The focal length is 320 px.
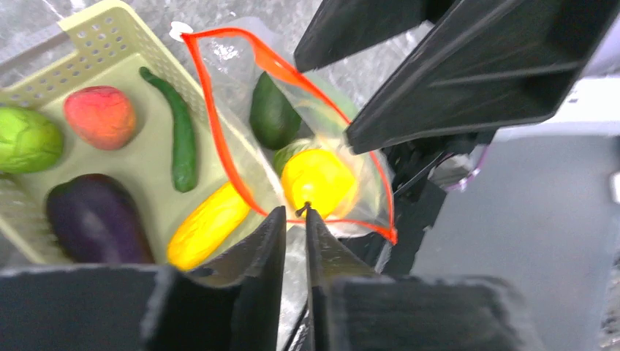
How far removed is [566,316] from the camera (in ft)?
1.729

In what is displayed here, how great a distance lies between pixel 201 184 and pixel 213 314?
35.9 centimetres

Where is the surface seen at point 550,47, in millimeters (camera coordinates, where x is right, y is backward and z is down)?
(84, -108, -45)

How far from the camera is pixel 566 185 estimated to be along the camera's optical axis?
1.880ft

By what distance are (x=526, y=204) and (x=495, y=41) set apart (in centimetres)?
54.2

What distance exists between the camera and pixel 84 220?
294 mm

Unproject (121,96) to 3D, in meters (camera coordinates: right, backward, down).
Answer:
(-0.199, -0.332, -0.086)

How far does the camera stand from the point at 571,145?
0.593 metres

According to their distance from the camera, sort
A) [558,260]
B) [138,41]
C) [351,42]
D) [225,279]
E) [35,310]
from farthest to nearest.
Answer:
[558,260]
[138,41]
[351,42]
[225,279]
[35,310]

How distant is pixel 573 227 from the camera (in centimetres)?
56.3

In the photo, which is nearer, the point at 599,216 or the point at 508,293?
the point at 508,293

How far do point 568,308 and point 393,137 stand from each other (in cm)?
62.4

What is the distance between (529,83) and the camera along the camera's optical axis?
4.83 inches

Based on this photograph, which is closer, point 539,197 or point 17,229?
point 17,229

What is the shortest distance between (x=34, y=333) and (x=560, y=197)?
2.360 ft

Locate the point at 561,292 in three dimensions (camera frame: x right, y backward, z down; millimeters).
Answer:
(431, -533, 197)

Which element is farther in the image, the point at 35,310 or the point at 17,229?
the point at 17,229

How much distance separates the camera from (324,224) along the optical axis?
0.117 m

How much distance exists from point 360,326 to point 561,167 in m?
0.715

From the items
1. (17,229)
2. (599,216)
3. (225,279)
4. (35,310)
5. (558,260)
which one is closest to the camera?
(35,310)

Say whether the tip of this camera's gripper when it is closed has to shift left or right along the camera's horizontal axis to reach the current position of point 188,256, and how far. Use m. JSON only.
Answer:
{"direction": "left", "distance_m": 0.121}

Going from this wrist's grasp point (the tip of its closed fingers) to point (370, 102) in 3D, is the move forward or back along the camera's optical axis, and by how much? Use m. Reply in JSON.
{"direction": "back", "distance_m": 0.034}

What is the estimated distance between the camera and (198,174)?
1.272ft

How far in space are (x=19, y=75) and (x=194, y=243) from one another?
24.4 centimetres

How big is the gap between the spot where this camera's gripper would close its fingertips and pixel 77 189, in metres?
0.263

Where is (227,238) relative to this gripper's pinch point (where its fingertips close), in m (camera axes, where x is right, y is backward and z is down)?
(-0.087, -0.209, 0.051)

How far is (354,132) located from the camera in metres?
0.118
